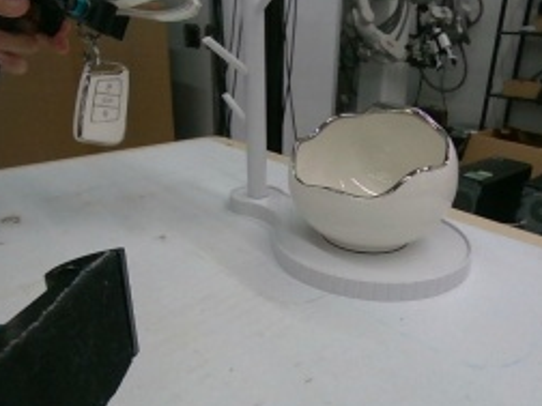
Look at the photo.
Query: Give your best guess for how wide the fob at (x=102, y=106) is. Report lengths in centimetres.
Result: I'd estimate 3.7 centimetres.
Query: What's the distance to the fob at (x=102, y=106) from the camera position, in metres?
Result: Close to 0.355 metres.
